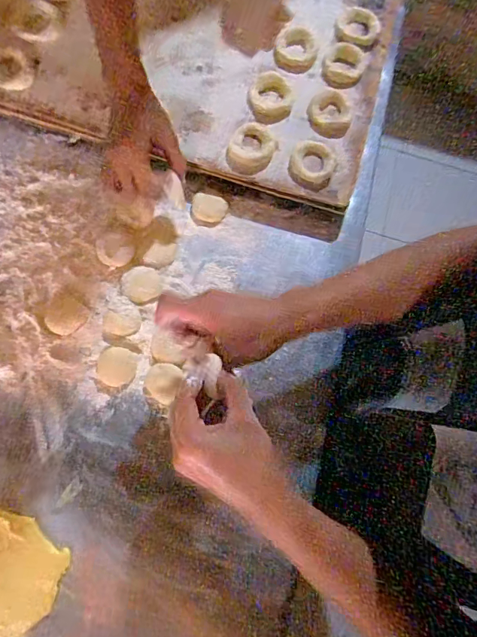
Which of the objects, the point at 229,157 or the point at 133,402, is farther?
the point at 229,157

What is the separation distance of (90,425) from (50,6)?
558 millimetres

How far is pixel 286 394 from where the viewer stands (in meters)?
0.466

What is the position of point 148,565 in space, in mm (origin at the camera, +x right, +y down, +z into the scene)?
(-94, 257, 455)

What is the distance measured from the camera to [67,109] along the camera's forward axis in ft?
1.819

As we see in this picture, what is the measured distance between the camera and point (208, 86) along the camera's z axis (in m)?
0.594

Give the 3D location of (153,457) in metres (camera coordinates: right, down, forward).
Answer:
(-0.097, 0.160, 0.501)

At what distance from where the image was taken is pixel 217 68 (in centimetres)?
60.2

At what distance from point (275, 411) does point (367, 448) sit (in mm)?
99

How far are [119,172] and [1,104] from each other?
211mm

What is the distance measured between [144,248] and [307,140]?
25.9 centimetres

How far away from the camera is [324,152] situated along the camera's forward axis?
0.577 metres

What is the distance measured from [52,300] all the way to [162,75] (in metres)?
0.328

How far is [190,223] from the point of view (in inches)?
22.55

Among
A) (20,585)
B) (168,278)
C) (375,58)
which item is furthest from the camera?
(375,58)

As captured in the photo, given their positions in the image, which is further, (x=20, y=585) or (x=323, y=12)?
(x=323, y=12)

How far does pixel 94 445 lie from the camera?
495 millimetres

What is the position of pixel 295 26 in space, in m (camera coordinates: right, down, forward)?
(0.081, -0.415, 0.620)

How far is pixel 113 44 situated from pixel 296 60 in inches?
10.11

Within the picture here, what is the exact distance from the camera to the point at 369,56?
25.13 inches

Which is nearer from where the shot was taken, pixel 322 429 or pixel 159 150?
pixel 322 429

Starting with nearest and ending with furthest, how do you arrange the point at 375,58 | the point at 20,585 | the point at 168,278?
the point at 20,585
the point at 168,278
the point at 375,58

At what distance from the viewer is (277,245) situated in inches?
22.92
